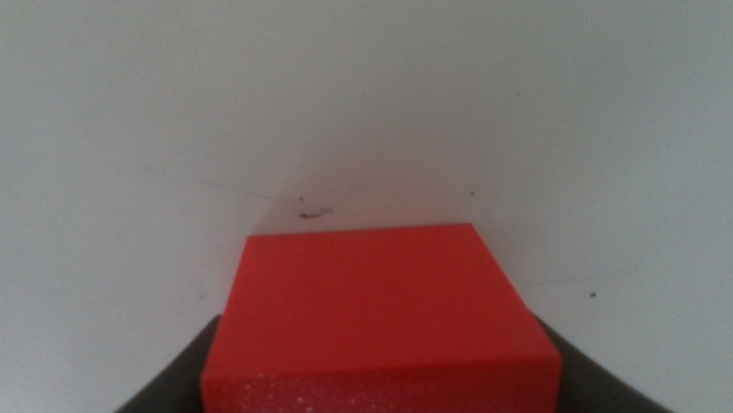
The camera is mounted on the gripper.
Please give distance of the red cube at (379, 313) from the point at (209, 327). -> Around 1.5in
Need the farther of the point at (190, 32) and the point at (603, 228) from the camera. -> The point at (603, 228)
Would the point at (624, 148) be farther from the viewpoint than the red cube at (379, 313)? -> Yep
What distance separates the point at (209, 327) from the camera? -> Around 4.4in
